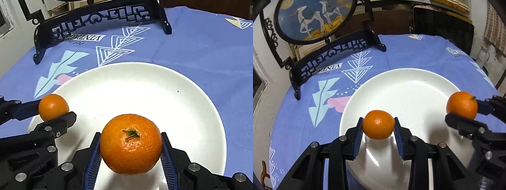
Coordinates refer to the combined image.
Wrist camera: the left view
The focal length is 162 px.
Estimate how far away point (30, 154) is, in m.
0.091
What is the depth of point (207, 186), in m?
0.058
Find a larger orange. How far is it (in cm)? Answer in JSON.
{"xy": [130, 144], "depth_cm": 9.2}
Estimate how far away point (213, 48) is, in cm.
30.6
